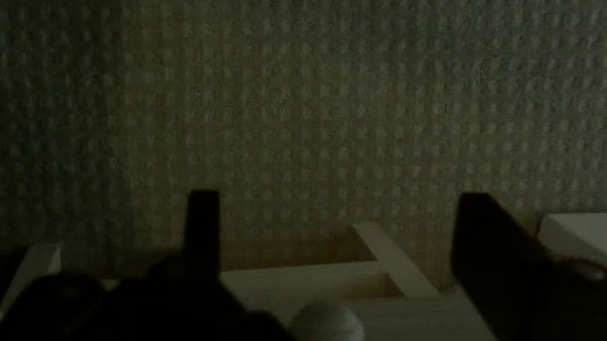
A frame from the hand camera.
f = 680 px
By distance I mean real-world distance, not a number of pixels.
dist the point at (379, 110) to the point at (501, 134)	12.9 cm
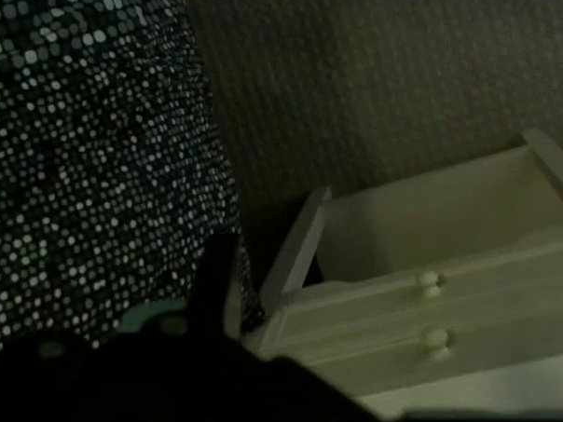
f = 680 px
dist the point at (68, 266) to the point at (82, 319)	3.6 cm
